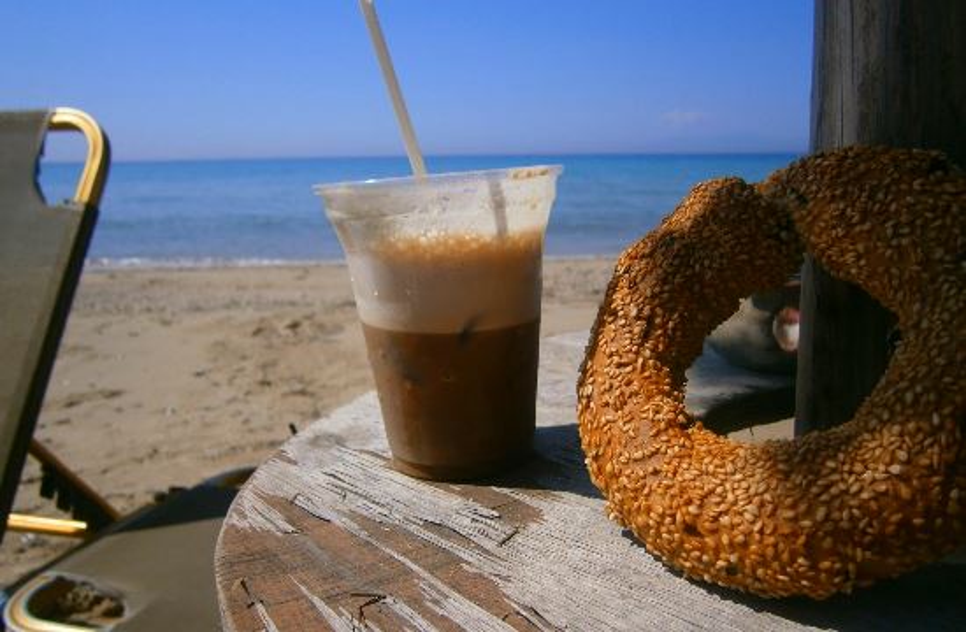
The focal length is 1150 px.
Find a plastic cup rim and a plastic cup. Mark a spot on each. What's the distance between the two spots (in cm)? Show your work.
Plastic cup rim: pixel (438, 178), depth ≈ 41.9 cm
Plastic cup: pixel (448, 311), depth ≈ 43.7 cm
Difference in the image plane ≈ 4.9 cm
Depth difference = 43.7 - 41.9 = 1.8 cm
Straight-line distance = sqrt(difference in the image plane^2 + depth difference^2) = sqrt(4.9^2 + 1.8^2) = 5.2 cm
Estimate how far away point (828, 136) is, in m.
0.421
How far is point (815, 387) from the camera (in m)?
0.428
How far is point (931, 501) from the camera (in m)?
0.334
